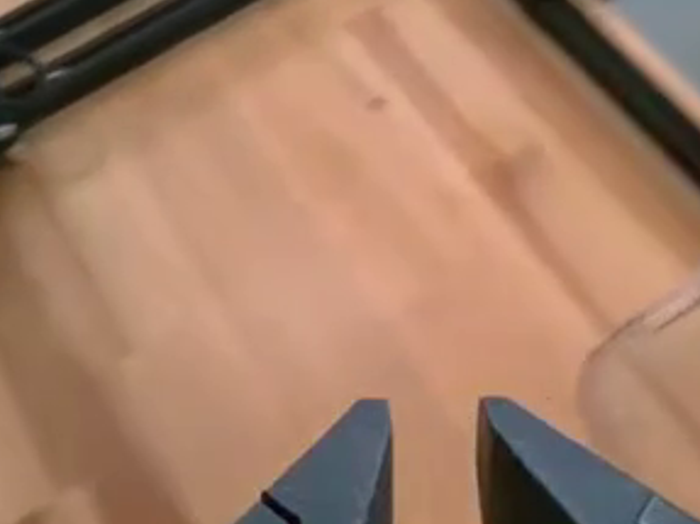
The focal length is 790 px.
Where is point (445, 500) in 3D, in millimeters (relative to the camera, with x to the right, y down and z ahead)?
(47, 117, 381)

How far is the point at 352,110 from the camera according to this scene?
19.14 inches

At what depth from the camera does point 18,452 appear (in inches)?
16.28

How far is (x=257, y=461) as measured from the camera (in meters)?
0.40

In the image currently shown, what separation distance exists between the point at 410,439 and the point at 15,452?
0.682 ft

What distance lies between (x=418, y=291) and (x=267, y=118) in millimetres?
148

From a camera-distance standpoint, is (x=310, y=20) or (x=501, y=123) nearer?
(x=501, y=123)

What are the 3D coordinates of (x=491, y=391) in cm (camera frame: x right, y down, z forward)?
(7.3, 6.7, 40.3)

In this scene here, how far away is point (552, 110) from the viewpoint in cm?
47.2

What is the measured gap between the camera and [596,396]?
396mm

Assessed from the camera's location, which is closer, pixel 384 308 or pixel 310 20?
pixel 384 308

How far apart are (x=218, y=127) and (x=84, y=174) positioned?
0.09 m

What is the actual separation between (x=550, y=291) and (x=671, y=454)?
10.3 centimetres

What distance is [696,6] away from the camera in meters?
1.57

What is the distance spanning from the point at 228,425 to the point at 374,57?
0.807 feet

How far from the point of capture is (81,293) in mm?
450

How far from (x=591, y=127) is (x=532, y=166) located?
0.04 m

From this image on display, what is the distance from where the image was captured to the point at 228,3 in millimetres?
525

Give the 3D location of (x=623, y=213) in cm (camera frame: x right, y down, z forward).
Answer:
(15.3, -2.7, 43.9)

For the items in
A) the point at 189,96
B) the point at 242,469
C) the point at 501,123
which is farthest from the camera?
the point at 189,96

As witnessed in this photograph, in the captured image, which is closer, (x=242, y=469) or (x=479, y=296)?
(x=242, y=469)

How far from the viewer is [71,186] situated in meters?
0.48

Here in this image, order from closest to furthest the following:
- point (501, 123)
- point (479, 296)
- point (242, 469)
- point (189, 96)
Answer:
1. point (242, 469)
2. point (479, 296)
3. point (501, 123)
4. point (189, 96)
